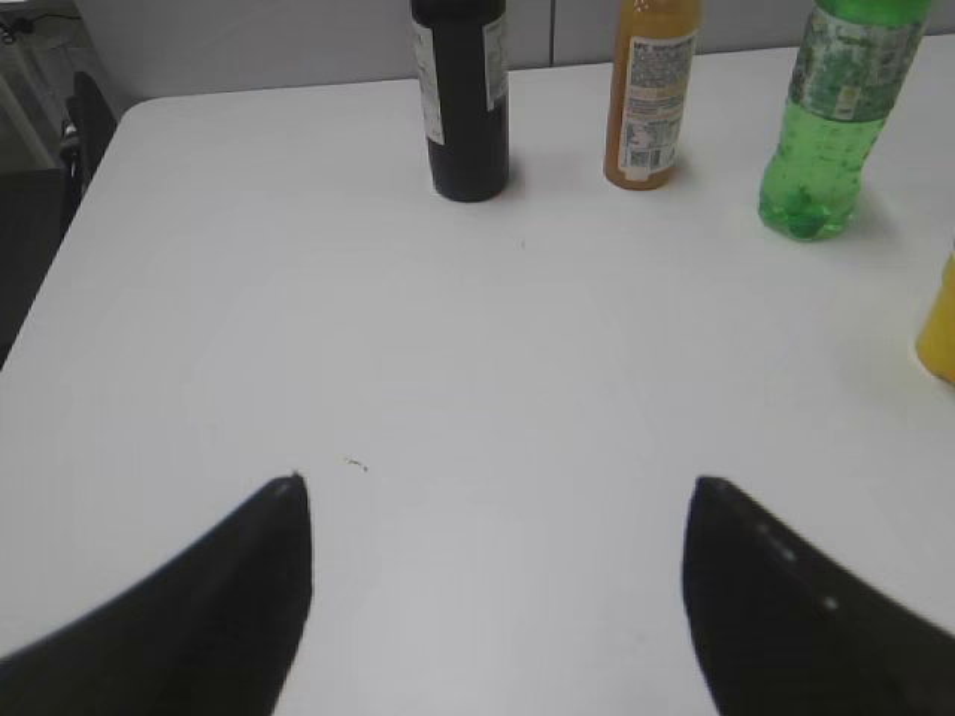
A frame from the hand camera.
Give the along-axis distance from the fingertip plane to the sprite bottle at <860, 44>.
1. 0.638 meters 2. 0.310 meters
Answer: 2
Give the along-axis distance from the fingertip plane to the dark wine bottle at <458, 33>.
1. 0.384 meters 2. 0.265 meters 3. 0.556 meters
Answer: 1
Give the along-axis distance from the fingertip plane to the juice bottle at <658, 29>.
1. 1.792 meters 2. 0.829 meters 3. 3.876 meters 4. 0.383 meters
Answer: 4
Which way is the sprite bottle at <860, 44> from the fingertips, left or right, and how far?
1. 0.191 meters to the left 2. 0.191 meters to the right
Answer: 2
You're trying to reach the juice bottle at <658, 29>. Move left or right?
1. right 2. left
Answer: 1
by how far is the dark wine bottle at <458, 33> above or below the gripper axis in the wrist cam image
1. 0.089 meters up 2. 0.089 meters down
Answer: 1
